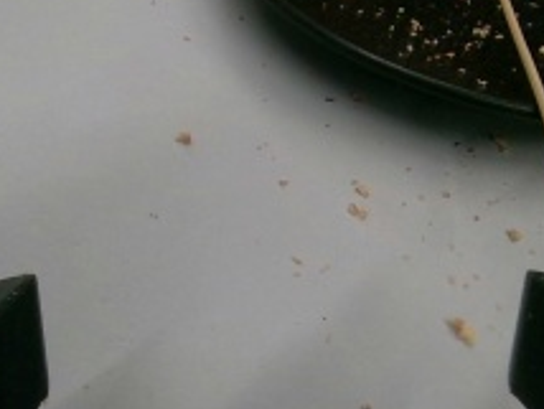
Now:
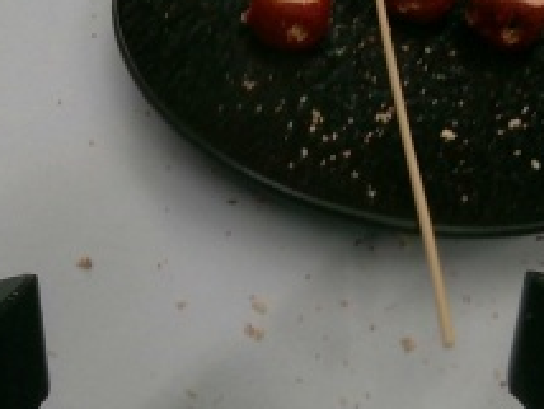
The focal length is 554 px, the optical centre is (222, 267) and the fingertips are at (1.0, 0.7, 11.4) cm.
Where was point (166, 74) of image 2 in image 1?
out of view
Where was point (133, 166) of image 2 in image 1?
[230, 61]
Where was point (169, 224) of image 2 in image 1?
[268, 113]
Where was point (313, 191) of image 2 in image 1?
[426, 73]
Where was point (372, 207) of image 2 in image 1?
[485, 91]
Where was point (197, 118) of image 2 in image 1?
[304, 6]
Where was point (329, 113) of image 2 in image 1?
[427, 23]
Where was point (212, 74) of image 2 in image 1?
out of view
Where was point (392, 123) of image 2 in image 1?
[490, 36]
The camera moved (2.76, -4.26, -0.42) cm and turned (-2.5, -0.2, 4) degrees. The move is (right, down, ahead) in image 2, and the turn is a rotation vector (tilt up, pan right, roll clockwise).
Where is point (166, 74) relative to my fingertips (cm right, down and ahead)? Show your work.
In image 1: out of view, so can't triangulate
Estimated depth ≈ 17.8 cm
Right of the camera = (x - centre x) * depth / focal length = (166 - 222) * 17.8 / 554 = -1.8 cm
Down from the camera = (y - centre y) * depth / focal length = (74 - 267) * 17.8 / 554 = -6.2 cm
Offset = (right, down, depth) - fingertips = (-1.8, -6.2, 17.8) - (1.0, 0.7, 11.4) = (-2.8, -6.9, 6.4) cm
Is that point where the fingertips would close? no
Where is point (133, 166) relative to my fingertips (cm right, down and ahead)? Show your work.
In image 1: (230, 61)
Lens distortion: small
Corrected for the turn = (230, 61) rotated by (2.5, 0.2, -4) degrees = (217, 33)
Disparity in y = 33 - 166 = -133 px
Pixels from centre = 33 - 267 = -234 px
Depth = (focal length * move down - pixels from centre * move ahead) / disparity = (554 * (-4.26) - (-234) * (-0.42)) / (-133) = (-2360.04 - 98.28) / (-133) = -2458.32 / (-133) = 18.5 cm
Right of the camera = (x - centre x) * depth / focal length = (133 - 222) * 18.5 / 554 = -3.0 cm
Down from the camera = (y - centre y) * depth / focal length = (166 - 267) * 18.5 / 554 = -3.4 cm
Offset = (right, down, depth) - fingertips = (-3.0, -3.4, 18.5) - (1.0, 0.7, 11.4) = (-4.0, -4.1, 7.1) cm
Is that point where the fingertips would close? no
